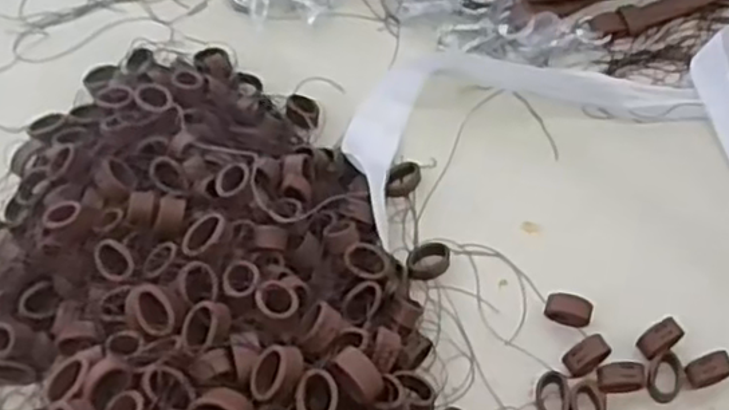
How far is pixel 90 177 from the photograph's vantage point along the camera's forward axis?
1.317 feet

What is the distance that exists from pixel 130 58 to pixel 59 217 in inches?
4.98

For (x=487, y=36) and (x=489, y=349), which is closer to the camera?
(x=489, y=349)

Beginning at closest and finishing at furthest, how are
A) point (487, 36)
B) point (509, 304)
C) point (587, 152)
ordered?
point (509, 304) < point (587, 152) < point (487, 36)

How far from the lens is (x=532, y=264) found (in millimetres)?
378

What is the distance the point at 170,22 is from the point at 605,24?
0.827 ft

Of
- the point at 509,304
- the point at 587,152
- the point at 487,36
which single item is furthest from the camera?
the point at 487,36

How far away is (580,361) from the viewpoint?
1.110 ft

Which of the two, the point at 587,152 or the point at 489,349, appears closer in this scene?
the point at 489,349

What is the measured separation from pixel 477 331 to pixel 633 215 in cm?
9.8

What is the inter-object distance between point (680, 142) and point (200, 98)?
0.806 feet

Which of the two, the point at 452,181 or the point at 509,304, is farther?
the point at 452,181

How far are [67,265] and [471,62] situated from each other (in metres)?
0.222

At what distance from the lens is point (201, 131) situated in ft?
1.309

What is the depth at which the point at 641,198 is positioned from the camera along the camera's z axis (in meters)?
0.385

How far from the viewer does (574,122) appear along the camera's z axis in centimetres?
41.7

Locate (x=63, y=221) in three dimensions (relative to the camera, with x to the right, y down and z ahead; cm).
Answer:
(-12.9, 0.7, 37.9)

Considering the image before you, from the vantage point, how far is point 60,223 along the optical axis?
378mm

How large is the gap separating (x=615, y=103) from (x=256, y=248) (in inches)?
7.85

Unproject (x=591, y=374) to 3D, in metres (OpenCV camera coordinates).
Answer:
(0.099, 0.074, 0.339)

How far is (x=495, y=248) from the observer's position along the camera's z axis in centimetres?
38.6

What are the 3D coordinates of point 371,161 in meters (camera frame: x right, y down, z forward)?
(0.005, -0.022, 0.409)

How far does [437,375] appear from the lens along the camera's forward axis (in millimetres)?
355
